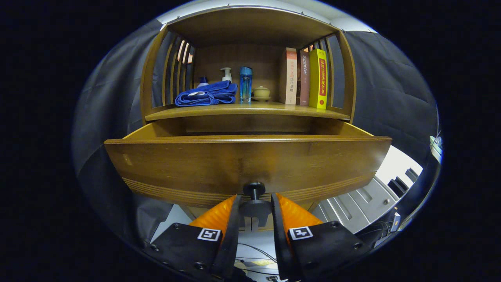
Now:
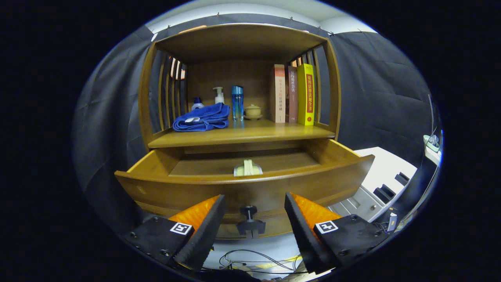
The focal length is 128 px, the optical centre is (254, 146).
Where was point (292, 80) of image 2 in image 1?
[304, 63]
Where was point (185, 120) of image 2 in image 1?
[189, 94]
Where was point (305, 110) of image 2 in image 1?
[317, 93]
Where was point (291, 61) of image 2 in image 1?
[302, 48]
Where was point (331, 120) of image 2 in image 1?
[345, 105]
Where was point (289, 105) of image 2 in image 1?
[300, 87]
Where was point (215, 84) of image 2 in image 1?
[223, 65]
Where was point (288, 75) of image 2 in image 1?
[300, 59]
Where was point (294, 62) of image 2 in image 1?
[306, 49]
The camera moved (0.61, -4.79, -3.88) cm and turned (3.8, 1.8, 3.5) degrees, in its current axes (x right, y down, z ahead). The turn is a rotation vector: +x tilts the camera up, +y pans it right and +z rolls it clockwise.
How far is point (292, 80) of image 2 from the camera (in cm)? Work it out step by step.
In image 1: (304, 63)
Lens distortion: too large to triangulate
Depth by eye ≈ 42.7 cm
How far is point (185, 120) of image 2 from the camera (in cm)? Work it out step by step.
In image 1: (189, 94)
Lens distortion: too large to triangulate
Depth by eye ≈ 36.0 cm
